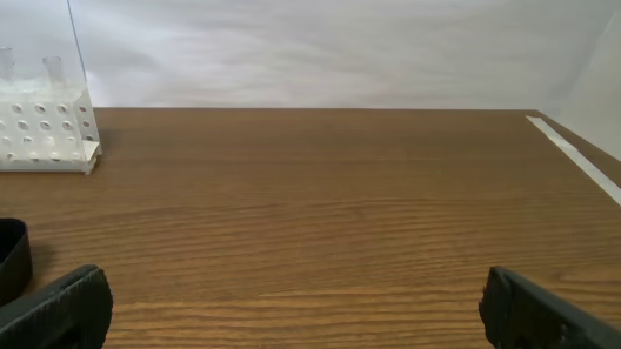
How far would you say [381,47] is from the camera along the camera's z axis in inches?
23.86

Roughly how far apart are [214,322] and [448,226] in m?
0.257

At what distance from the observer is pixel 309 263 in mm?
346

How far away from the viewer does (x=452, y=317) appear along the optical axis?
0.310 m

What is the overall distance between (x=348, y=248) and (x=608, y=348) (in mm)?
307

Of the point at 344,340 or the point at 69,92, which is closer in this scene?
the point at 344,340

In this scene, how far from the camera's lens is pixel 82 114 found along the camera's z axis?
40.5 centimetres

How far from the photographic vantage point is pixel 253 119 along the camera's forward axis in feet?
1.931

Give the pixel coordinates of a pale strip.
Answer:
(595,174)

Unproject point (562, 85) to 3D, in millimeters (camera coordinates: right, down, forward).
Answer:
(456, -162, 705)

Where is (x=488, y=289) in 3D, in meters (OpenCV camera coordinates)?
(0.044, 0.028, 0.096)

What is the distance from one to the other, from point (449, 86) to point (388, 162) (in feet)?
0.808

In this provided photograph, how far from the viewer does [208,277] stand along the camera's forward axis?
1.052 ft

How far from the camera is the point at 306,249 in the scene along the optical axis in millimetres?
361

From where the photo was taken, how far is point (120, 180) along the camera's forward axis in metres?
0.425

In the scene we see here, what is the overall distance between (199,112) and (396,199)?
338 millimetres

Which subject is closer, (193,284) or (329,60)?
(193,284)

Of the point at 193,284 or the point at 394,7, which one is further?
the point at 394,7
